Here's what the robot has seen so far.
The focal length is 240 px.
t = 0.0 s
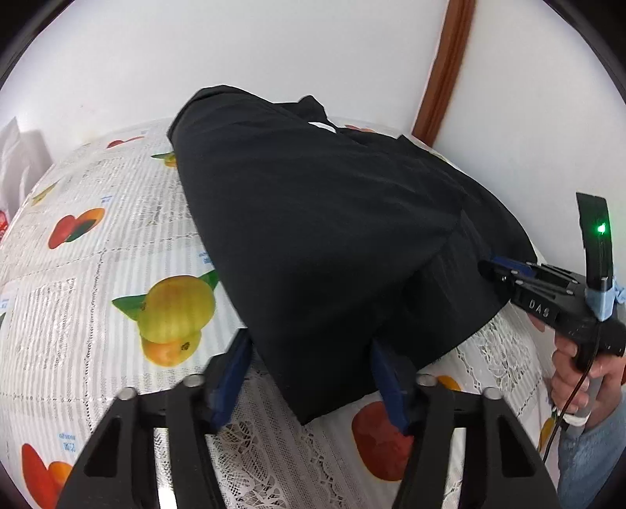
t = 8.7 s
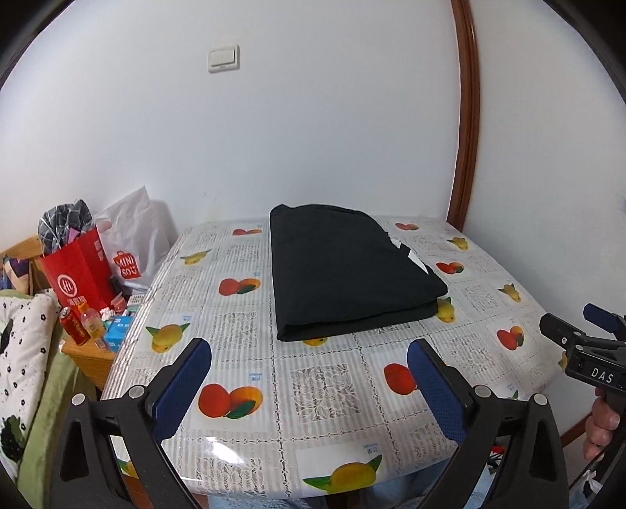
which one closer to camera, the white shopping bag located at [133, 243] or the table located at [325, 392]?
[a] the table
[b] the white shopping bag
a
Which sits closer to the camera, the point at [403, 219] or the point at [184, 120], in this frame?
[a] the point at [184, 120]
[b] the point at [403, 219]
a
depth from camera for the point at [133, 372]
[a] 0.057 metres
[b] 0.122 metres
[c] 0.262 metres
c
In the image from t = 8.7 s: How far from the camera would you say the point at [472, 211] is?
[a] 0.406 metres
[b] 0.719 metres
b
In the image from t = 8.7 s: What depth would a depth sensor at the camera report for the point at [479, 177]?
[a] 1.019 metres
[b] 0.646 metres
b
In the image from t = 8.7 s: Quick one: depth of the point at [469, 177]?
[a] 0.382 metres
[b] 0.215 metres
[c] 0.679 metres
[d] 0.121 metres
c
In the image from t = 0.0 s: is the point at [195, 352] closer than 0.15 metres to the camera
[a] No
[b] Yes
b
